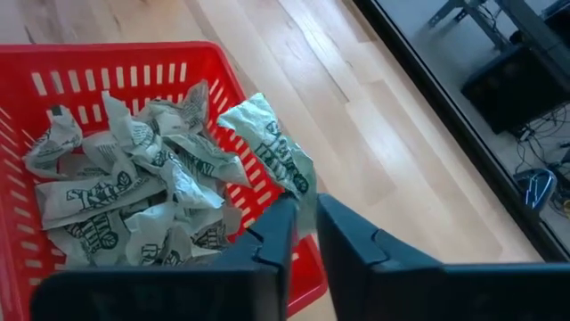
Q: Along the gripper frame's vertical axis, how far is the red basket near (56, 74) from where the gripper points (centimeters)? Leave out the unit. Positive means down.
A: -4.5
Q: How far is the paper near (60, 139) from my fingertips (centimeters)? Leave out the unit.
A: 12.9
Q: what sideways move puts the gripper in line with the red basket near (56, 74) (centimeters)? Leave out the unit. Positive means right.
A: -12.0
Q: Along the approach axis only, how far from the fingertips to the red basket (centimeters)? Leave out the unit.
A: 4.8
